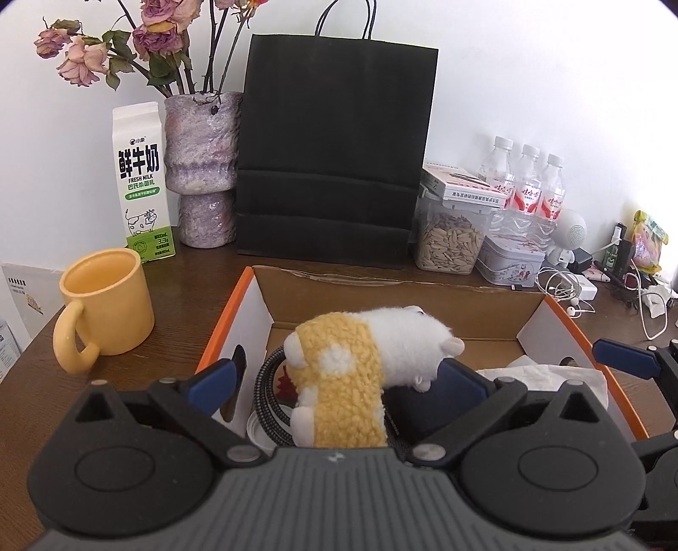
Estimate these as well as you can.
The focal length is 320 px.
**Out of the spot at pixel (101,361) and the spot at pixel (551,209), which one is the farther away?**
spot at pixel (551,209)

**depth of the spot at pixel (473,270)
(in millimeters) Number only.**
491

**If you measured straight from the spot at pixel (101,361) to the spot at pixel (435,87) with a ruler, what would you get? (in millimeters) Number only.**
596

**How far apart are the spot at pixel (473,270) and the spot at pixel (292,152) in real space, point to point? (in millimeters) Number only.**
338

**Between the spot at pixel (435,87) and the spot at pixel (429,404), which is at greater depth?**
spot at pixel (435,87)

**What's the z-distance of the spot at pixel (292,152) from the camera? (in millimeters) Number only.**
397

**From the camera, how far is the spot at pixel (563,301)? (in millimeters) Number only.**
429

